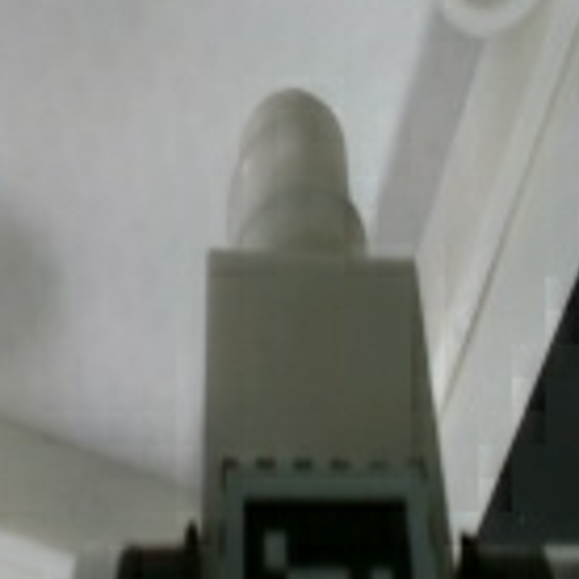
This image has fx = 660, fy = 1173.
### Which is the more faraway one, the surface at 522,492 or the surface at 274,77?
surface at 522,492

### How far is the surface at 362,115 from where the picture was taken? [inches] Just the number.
7.2

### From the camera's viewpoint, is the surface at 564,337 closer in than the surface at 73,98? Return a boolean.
false

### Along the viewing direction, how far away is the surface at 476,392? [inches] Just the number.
6.9

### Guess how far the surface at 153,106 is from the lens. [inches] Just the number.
7.0

